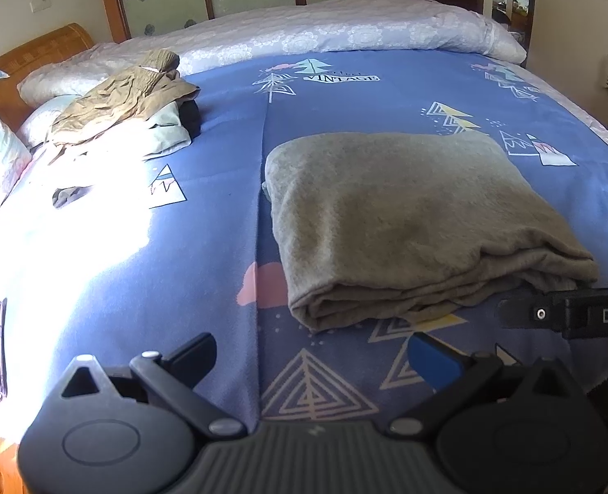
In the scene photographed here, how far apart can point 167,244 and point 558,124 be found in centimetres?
73.7

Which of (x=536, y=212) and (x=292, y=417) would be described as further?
(x=536, y=212)

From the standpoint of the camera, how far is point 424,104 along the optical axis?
0.49 metres

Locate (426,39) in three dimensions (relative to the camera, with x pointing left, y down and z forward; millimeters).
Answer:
(-370, -655, 739)

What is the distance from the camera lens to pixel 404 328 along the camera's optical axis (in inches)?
7.98

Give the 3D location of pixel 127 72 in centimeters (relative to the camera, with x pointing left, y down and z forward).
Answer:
(32.8, -32.8, 43.2)

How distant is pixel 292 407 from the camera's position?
0.17 m

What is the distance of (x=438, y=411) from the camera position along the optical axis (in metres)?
0.06

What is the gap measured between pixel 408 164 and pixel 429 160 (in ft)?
0.10

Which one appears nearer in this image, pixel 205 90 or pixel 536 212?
pixel 536 212

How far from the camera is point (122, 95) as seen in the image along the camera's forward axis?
415 mm

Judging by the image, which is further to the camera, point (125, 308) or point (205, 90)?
point (205, 90)

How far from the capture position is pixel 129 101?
407 mm

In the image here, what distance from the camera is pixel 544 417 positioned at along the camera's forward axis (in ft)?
0.16

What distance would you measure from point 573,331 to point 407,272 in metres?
0.11

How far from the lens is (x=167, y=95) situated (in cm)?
41.0

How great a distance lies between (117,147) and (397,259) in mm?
441

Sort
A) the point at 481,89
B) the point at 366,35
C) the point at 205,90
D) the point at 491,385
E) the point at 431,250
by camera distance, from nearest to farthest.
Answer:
the point at 491,385 → the point at 431,250 → the point at 481,89 → the point at 205,90 → the point at 366,35

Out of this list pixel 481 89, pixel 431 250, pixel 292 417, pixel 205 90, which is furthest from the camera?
pixel 205 90

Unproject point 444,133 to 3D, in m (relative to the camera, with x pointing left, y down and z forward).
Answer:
(-0.211, -0.176, 0.411)

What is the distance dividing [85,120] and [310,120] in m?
0.40

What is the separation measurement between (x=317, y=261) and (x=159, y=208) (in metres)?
0.26

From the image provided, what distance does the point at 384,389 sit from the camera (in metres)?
0.17
